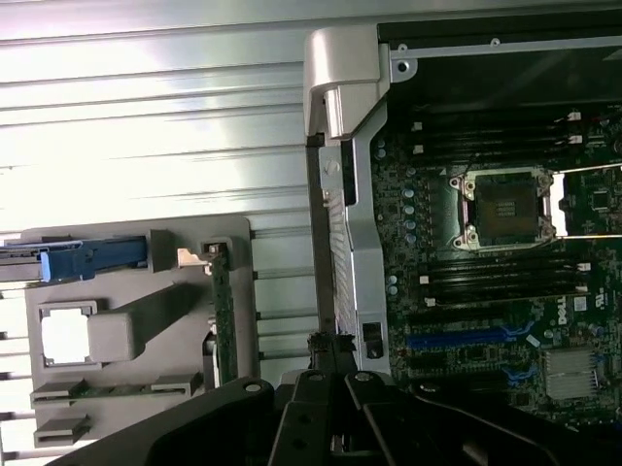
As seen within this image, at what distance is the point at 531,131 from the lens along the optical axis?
35.0 cm

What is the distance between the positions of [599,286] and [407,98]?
259 mm

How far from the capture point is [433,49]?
20.1 centimetres

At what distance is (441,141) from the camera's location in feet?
1.142

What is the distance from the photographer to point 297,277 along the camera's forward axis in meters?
0.371

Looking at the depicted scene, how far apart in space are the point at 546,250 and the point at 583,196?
0.063 m

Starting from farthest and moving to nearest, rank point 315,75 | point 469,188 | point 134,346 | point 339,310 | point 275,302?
point 275,302 > point 469,188 > point 339,310 > point 134,346 > point 315,75

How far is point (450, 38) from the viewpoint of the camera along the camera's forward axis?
0.200 meters

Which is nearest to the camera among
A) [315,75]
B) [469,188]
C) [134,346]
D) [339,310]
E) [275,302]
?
[315,75]

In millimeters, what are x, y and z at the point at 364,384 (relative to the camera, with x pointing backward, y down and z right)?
(-107, 41, 15)

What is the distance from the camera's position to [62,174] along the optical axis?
367mm

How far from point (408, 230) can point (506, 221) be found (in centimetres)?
9.2

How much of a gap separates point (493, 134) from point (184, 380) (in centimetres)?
36.4

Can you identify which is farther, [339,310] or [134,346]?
[339,310]

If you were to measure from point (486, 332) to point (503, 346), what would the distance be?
0.077 feet

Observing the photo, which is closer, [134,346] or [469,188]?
[134,346]

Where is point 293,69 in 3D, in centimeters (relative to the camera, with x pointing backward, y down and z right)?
(-36.2, -16.0, -1.5)

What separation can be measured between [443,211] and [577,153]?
136 mm

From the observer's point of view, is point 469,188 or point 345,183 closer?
point 345,183

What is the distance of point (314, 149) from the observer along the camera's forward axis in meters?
0.352

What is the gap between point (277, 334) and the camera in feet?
1.226

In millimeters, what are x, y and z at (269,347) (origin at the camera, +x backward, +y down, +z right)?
(-374, 107, -39)

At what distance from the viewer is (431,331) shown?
13.99 inches
